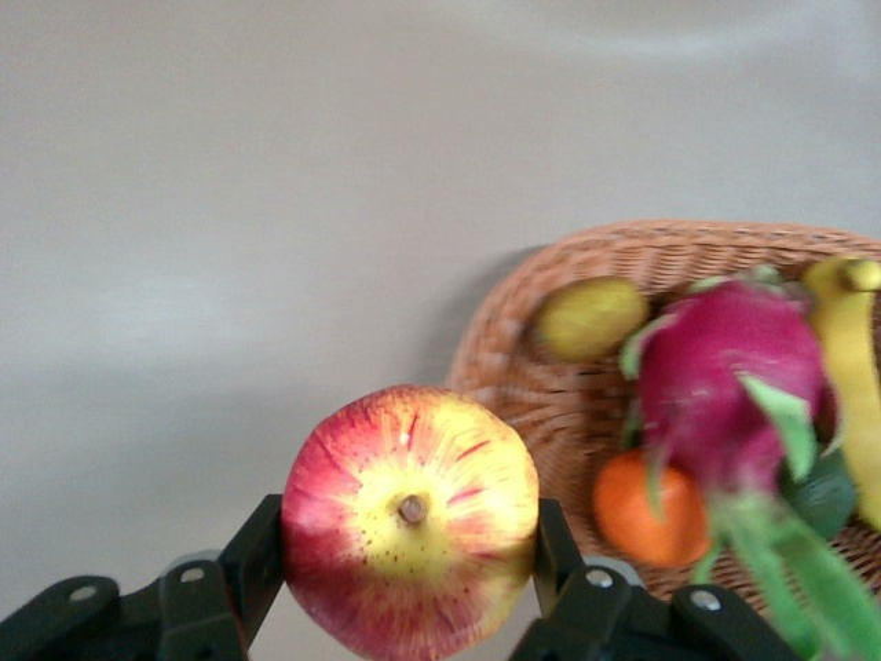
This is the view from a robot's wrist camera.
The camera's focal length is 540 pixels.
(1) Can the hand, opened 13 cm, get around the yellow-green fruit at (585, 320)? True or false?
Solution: True
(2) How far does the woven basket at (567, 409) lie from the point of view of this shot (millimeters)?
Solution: About 368 mm
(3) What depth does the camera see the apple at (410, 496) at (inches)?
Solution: About 5.1 in
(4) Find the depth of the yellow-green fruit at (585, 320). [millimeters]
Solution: About 319 mm
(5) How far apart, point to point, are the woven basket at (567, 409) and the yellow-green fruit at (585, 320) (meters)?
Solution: About 0.077 m
